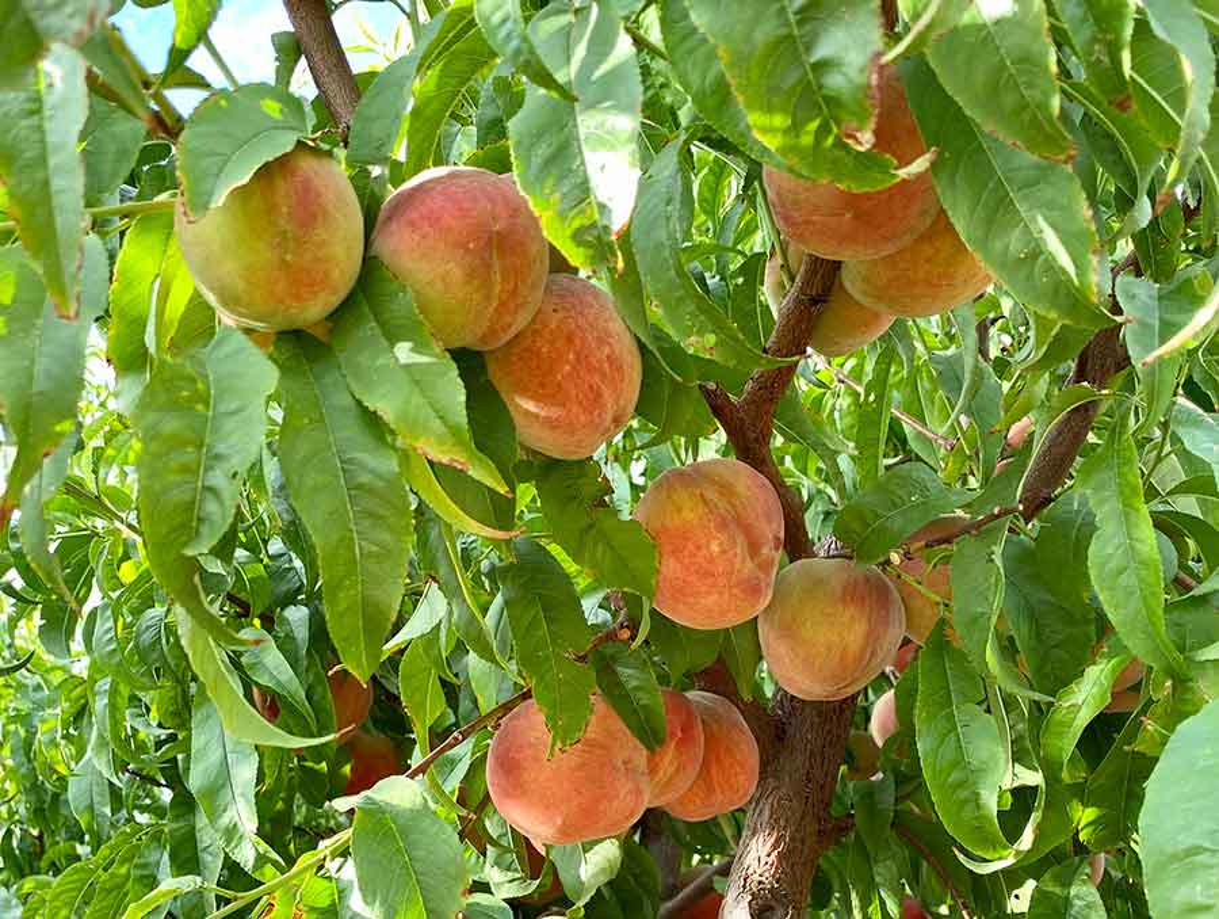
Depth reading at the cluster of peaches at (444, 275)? Approx. 0.755 m
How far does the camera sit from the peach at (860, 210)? Approx. 0.799 m
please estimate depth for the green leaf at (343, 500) Approx. 0.708 m
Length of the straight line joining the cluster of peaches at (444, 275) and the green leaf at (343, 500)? Approx. 0.103 m
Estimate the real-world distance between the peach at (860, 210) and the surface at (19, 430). Approx. 0.343 m
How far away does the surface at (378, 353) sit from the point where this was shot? Approx. 0.719 m
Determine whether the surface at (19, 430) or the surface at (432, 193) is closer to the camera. The surface at (19, 430)
